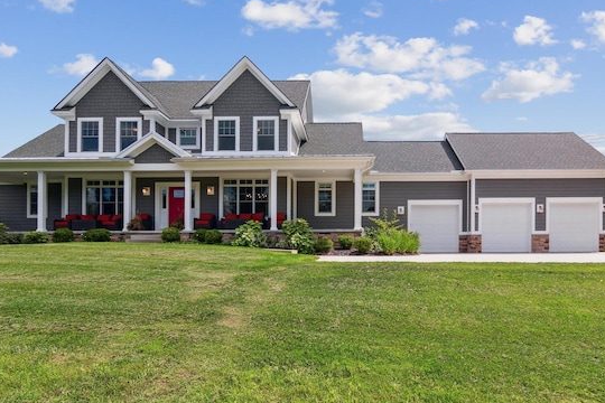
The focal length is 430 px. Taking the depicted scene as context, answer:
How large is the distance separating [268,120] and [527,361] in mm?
15502

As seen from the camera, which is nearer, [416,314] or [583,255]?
[416,314]

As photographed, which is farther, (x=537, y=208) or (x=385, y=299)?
(x=537, y=208)

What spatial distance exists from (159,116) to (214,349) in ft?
53.9

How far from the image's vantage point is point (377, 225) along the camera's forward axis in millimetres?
19729

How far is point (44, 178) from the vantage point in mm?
17667

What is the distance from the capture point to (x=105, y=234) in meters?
16.8

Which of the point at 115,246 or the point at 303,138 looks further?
the point at 303,138

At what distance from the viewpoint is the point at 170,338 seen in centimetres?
532

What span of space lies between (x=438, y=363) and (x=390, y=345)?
674mm

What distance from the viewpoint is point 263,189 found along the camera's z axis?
63.7 ft

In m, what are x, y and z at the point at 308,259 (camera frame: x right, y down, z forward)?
(0.18, 1.72, 12.70)

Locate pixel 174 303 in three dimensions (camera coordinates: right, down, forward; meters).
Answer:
(-2.13, 1.70, 6.97)

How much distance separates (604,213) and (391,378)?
19352 millimetres

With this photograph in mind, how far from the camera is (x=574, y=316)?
6637 mm

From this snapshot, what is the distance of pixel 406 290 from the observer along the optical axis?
805 cm

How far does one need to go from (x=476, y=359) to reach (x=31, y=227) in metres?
21.3

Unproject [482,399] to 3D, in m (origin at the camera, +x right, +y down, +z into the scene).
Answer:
(1.65, 1.82, 3.94)

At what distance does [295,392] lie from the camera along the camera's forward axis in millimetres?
3949

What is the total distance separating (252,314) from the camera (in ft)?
21.3

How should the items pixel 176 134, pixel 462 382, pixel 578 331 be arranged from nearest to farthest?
1. pixel 462 382
2. pixel 578 331
3. pixel 176 134

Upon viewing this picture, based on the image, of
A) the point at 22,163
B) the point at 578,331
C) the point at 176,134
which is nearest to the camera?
the point at 578,331

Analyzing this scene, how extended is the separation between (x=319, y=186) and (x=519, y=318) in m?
14.1
